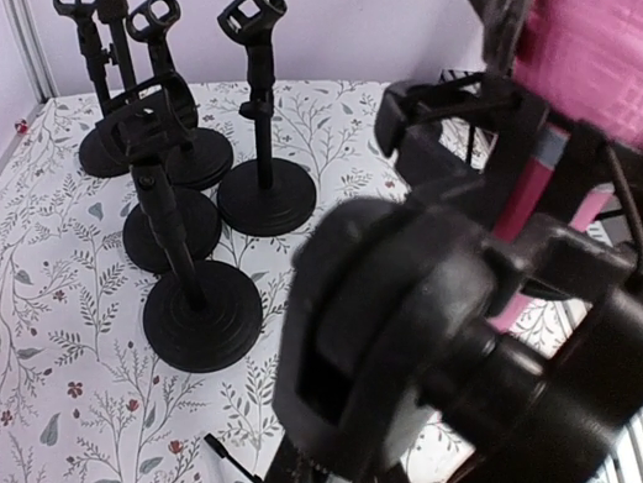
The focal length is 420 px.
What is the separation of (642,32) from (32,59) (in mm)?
812

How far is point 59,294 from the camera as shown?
378mm

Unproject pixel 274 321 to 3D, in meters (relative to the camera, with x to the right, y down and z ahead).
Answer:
(-0.043, 0.073, 0.377)

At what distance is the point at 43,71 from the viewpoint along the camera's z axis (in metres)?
0.604

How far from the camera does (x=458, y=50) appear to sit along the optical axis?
0.658m

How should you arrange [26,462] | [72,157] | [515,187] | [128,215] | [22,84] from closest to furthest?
[515,187] < [26,462] < [128,215] < [72,157] < [22,84]

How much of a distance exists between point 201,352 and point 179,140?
20.1cm

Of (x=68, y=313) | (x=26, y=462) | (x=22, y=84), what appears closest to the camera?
(x=26, y=462)

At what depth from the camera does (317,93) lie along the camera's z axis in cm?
61.4

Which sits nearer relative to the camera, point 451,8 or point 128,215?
point 128,215

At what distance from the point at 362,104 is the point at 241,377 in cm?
43.1

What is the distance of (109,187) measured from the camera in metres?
0.475

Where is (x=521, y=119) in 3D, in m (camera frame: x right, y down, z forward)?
(0.058, -0.035, 0.109)

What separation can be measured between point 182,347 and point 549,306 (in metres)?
0.362

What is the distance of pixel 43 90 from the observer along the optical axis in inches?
24.57

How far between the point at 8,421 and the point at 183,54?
0.594m

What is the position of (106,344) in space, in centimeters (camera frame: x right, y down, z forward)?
(-20.0, 9.6, 35.1)

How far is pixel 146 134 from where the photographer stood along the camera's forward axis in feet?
0.664

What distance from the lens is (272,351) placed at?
0.358m

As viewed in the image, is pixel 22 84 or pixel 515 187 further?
pixel 22 84

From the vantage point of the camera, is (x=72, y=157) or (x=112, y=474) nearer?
(x=112, y=474)

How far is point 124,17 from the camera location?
0.247 m

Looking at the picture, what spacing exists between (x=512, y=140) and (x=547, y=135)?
0.011 metres
